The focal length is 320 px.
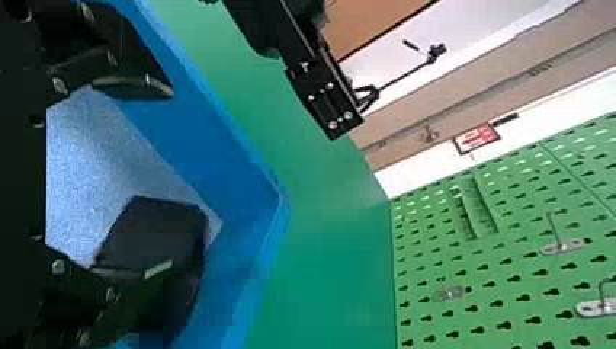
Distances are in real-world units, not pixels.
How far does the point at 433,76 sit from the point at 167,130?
6.695 feet

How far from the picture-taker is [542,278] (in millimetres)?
628

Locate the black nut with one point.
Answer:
(163,226)

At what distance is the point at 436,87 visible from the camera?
1.908 meters

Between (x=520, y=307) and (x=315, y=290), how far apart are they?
424 millimetres

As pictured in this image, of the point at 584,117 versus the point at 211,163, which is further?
the point at 584,117

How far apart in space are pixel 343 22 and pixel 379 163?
1033 millimetres

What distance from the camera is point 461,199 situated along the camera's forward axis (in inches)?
37.42

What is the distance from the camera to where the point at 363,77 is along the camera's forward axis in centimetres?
227.8

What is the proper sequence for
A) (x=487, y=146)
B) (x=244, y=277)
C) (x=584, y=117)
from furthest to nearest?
(x=487, y=146) → (x=584, y=117) → (x=244, y=277)

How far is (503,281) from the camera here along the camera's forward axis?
0.669 metres

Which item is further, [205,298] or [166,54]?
[166,54]

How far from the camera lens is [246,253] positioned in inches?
11.53

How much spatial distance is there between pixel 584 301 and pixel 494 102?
121.4 centimetres

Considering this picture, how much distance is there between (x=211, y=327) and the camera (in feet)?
0.755

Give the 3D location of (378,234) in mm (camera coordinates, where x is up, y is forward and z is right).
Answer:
(-162, 888, 195)

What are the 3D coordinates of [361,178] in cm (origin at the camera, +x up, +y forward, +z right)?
(-0.2, 95.4, 15.6)

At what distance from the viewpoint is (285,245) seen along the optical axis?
480 millimetres
